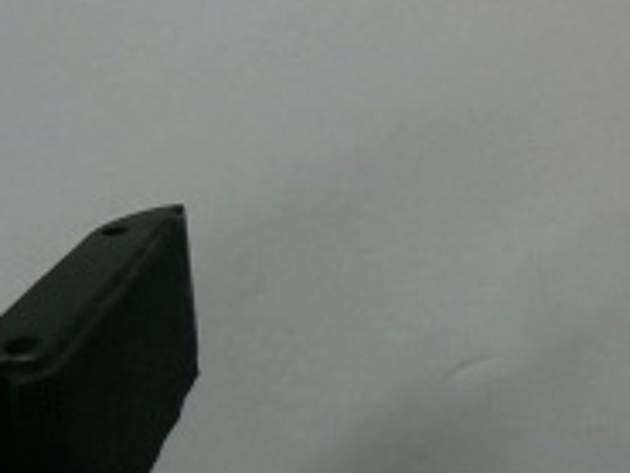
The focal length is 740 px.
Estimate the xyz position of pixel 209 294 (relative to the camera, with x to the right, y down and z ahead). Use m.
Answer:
(-0.022, 0.012, 0.165)

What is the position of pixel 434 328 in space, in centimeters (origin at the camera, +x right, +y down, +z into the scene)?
(2.5, 1.9, 15.4)

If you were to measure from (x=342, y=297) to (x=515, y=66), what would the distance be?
80 millimetres

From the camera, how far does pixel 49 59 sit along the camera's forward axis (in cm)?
20.9

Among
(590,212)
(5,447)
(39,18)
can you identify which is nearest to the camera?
(5,447)

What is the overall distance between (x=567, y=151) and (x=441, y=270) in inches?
1.79

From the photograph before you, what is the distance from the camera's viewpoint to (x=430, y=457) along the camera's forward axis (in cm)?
14.0

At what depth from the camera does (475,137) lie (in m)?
0.18

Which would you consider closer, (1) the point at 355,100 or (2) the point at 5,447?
(2) the point at 5,447

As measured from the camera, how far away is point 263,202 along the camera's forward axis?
0.576 feet

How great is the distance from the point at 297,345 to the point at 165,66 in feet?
0.30

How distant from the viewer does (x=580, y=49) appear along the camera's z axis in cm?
19.0

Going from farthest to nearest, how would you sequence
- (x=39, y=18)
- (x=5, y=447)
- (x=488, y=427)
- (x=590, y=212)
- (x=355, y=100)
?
(x=39, y=18), (x=355, y=100), (x=590, y=212), (x=488, y=427), (x=5, y=447)

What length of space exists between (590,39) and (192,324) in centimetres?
14.4

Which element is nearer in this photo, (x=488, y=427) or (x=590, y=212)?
(x=488, y=427)

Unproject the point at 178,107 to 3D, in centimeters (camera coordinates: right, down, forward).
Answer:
(-3.4, -3.4, 19.4)

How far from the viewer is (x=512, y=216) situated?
0.544ft

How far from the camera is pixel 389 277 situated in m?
0.16

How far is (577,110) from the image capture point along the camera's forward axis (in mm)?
180

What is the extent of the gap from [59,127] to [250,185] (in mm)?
54

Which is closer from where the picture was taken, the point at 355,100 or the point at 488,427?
the point at 488,427

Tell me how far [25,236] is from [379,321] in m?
0.08

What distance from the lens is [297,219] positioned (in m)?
0.17
